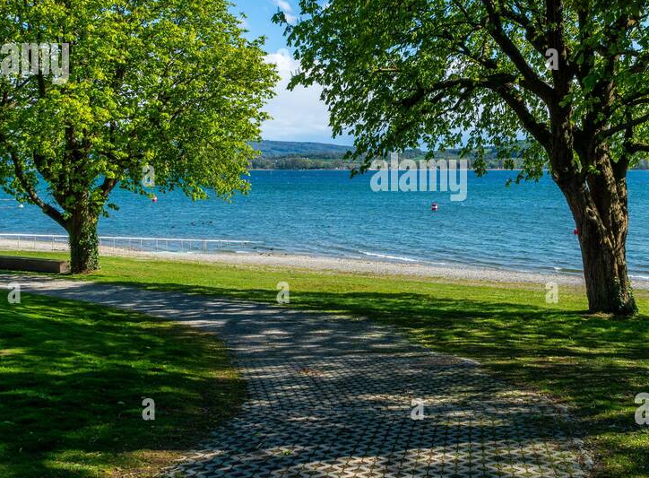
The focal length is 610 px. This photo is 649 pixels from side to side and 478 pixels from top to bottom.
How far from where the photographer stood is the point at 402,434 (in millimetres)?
8409

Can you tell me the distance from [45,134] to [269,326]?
10.7 m

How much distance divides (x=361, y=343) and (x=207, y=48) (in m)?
16.5

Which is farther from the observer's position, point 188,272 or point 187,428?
point 188,272

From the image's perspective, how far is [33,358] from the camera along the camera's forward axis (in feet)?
39.5

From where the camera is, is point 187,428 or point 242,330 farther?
point 242,330

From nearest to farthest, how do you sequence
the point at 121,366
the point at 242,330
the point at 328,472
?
1. the point at 328,472
2. the point at 121,366
3. the point at 242,330

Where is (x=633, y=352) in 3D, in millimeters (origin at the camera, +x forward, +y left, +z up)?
(12690, -6783, -2516)

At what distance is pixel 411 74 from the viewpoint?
16.5m

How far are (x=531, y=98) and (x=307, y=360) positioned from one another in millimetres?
11935

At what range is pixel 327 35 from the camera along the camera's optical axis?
16.3 metres

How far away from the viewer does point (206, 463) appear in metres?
7.68

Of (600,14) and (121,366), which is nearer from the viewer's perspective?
(600,14)

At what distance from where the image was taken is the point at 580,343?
14.0 metres

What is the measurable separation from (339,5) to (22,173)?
56.5 ft

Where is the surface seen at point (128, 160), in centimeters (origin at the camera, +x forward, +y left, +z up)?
(2545, 751, 310)

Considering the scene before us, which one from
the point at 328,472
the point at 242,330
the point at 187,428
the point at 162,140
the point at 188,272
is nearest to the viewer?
the point at 328,472

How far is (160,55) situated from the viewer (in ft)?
83.1

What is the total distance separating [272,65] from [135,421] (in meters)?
21.8

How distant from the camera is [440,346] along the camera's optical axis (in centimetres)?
1445

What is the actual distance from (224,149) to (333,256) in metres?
28.4

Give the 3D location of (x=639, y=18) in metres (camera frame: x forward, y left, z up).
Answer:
(10.80, -6.00, 4.21)

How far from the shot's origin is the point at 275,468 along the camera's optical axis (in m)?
7.32
